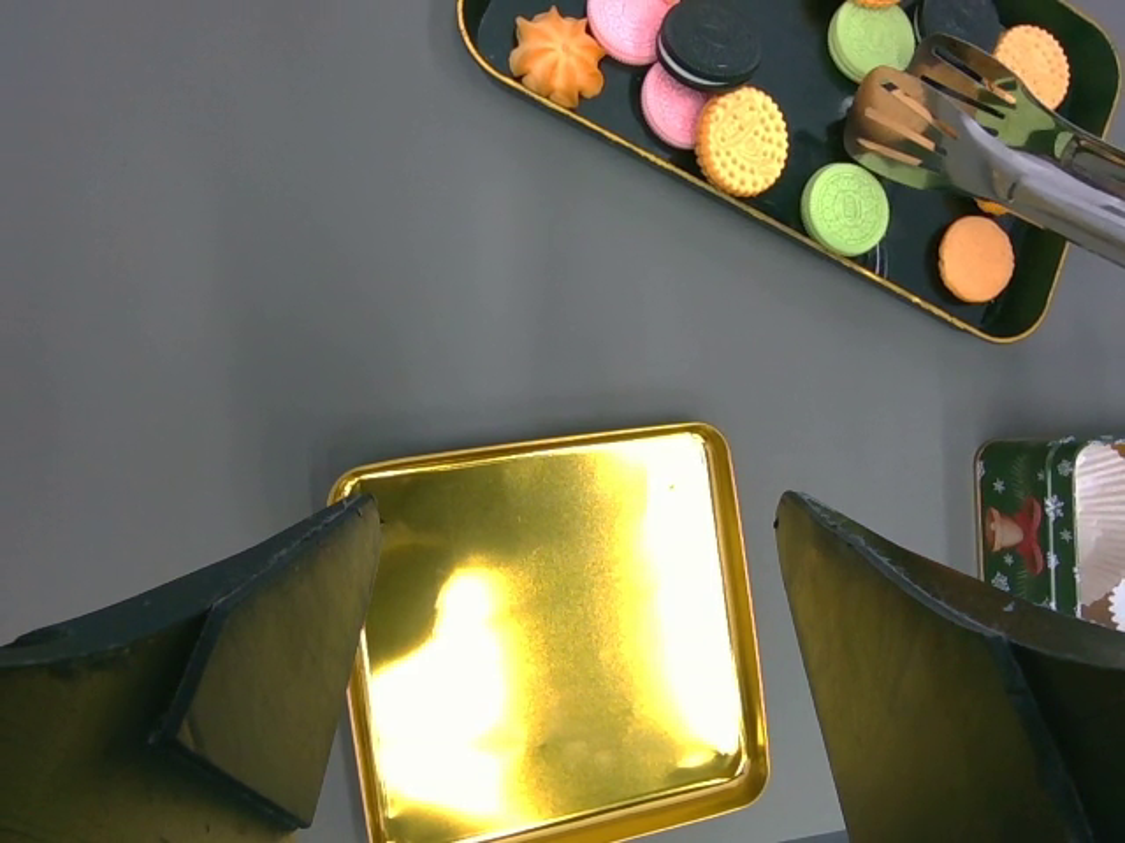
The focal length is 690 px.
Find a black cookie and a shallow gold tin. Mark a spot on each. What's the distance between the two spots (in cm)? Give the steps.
Black cookie: pixel (709, 48), depth ≈ 29.3 cm
Shallow gold tin: pixel (556, 684), depth ≈ 30.2 cm
Offset in the image plane ≈ 28.4 cm
Depth offset = 30.2 - 29.3 = 0.9 cm
Straight-line distance = √(offset in the image plane² + depth offset²) = √(28.4² + 0.9²) = 28.4 cm
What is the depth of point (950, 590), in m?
0.090
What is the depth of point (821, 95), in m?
0.335
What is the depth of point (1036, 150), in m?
0.284
